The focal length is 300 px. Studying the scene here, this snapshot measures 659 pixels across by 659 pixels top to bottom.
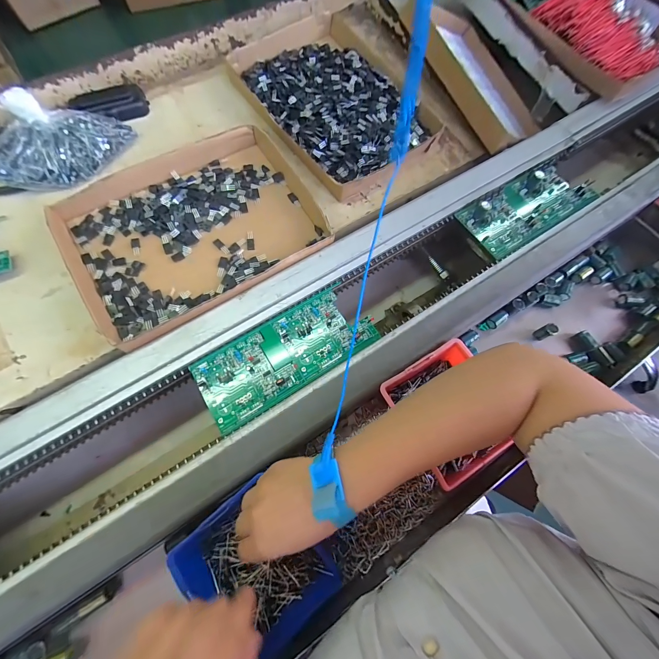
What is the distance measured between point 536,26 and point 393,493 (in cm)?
84.5

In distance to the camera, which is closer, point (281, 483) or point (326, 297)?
point (281, 483)

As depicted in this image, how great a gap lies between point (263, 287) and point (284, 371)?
0.111 m

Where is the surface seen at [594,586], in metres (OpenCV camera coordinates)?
(0.168, 0.163, 0.187)

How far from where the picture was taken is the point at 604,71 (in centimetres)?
49.2

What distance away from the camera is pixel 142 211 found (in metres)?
0.415

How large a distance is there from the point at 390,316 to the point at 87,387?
1.388 feet

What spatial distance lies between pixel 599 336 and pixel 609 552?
1.249 feet

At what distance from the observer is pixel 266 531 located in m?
0.236

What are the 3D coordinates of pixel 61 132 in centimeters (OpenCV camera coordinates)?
(-37.0, -27.1, 40.7)

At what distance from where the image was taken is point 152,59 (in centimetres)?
47.6

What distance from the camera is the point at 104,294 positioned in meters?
0.375

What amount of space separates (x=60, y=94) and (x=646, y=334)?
0.924 meters

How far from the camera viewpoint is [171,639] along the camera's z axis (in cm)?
17.5

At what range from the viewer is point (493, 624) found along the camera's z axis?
0.623 ft

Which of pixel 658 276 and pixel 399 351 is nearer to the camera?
pixel 399 351

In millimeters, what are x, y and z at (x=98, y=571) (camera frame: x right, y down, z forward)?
(-223, 233, 285)

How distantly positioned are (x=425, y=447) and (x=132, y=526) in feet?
0.979

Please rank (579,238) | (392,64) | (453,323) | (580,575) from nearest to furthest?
(580,575) < (453,323) < (579,238) < (392,64)

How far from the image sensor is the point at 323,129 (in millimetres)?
462

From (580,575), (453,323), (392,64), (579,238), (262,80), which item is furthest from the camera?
(392,64)

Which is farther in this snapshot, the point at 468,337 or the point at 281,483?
the point at 468,337

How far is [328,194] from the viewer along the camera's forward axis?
1.524ft
